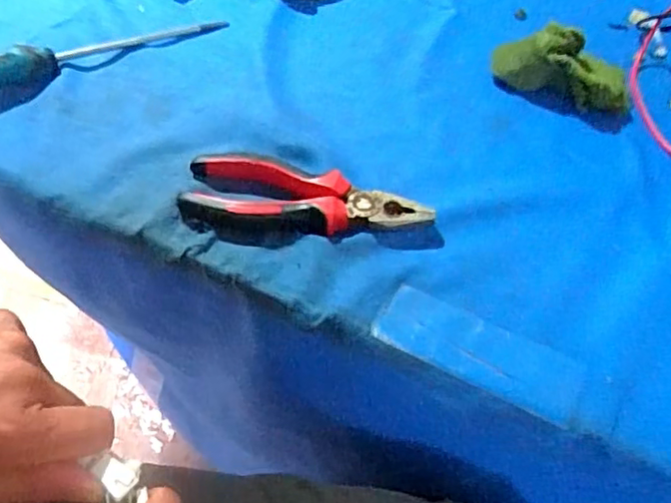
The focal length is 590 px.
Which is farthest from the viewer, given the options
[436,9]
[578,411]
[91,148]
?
[436,9]

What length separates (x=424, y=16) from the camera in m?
0.530

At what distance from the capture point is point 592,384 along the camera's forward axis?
0.322m

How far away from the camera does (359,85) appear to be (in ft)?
1.534

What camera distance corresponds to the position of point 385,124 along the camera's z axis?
0.445 m

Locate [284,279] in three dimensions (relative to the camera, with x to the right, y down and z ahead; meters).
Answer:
(-0.031, 0.017, 0.350)

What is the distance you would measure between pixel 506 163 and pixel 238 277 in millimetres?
212

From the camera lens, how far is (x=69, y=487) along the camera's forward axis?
0.890ft

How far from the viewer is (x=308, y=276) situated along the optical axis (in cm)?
34.9

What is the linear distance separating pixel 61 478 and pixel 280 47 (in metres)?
0.357

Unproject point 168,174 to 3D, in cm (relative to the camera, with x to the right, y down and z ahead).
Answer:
(-11.2, -5.2, 39.3)

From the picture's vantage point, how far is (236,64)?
0.467m

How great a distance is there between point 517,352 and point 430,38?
0.304m

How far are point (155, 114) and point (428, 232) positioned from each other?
21.8 cm

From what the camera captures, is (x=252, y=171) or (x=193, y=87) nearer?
(x=252, y=171)

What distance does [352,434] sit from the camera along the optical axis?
378 millimetres

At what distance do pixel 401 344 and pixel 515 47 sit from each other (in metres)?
0.281

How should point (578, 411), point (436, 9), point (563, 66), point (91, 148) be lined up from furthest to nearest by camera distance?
point (436, 9)
point (563, 66)
point (91, 148)
point (578, 411)

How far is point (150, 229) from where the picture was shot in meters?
0.364

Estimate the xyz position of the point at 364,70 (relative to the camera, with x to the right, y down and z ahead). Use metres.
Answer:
(0.024, -0.147, 0.478)

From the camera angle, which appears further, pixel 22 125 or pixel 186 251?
pixel 22 125

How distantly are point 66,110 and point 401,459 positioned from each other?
33.5 cm

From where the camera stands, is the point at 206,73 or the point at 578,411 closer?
the point at 578,411
